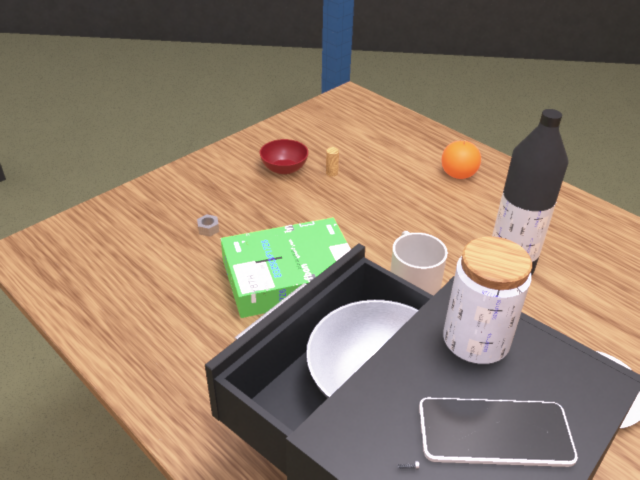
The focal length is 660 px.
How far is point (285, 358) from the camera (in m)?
0.846
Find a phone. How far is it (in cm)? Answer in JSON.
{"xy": [496, 432], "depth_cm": 65.7}
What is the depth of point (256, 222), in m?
1.293
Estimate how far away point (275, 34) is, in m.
3.921
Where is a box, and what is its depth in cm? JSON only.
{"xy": [279, 261], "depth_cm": 113.0}
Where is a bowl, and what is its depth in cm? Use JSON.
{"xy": [284, 155], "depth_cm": 146.0}
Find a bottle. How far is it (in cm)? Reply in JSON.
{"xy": [533, 186], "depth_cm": 105.2}
